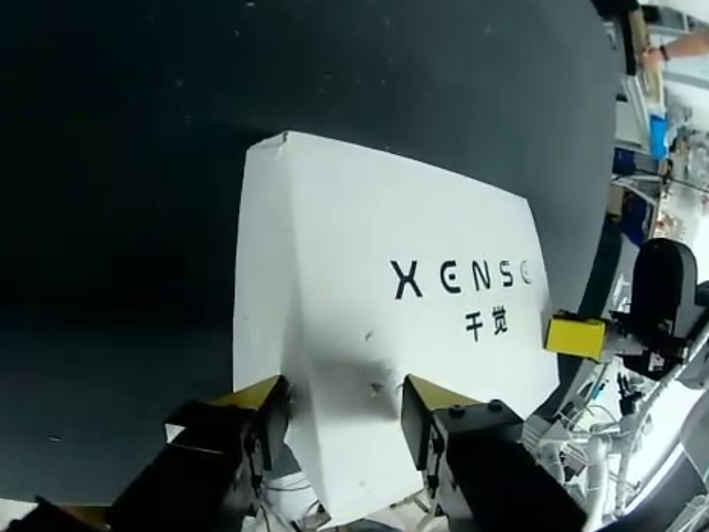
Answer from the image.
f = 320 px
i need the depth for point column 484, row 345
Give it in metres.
0.159
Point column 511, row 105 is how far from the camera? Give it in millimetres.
233
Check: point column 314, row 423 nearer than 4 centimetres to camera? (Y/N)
N
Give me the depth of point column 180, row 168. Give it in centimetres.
12.1
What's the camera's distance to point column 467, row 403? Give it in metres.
0.086
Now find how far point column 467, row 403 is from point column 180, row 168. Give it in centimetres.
14.2
